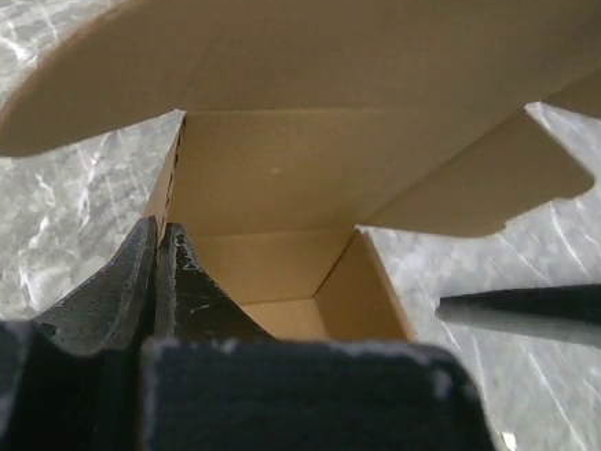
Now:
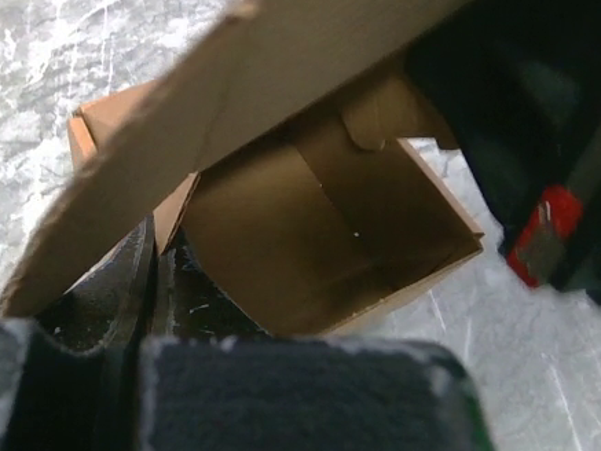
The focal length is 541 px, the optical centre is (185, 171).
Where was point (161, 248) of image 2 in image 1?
on the gripper
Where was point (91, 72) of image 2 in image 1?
[130, 200]
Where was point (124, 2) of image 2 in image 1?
hidden
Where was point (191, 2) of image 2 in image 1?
hidden
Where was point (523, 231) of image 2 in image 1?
moved
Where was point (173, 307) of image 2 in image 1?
on the gripper
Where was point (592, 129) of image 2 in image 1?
moved
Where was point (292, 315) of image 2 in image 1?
hidden
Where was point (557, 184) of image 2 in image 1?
moved
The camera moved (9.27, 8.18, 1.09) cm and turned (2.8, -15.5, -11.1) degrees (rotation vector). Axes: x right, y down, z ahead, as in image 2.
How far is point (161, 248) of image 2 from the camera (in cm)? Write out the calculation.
Same point in image 1: it moves with the camera, so can't triangulate
Estimated depth ≈ 12.2 cm
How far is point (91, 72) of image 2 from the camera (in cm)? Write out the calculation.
Same point in image 1: (130, 200)
Lens distortion: small
With the camera's turn undone = (130, 200) rotated by (-2.8, 15.5, 11.1) degrees = (269, 230)
Parallax in x = 269 - 91 = 178 px
Pixels from centre = 269 - 185 = 84 px
Depth = (focal length * move right - pixels from centre * move ahead) / parallax = (541 * 9.27 - 84 * 1.09) / 178 = (5015.07 - 91.56) / 178 = 4923.51 / 178 = 27.7 cm
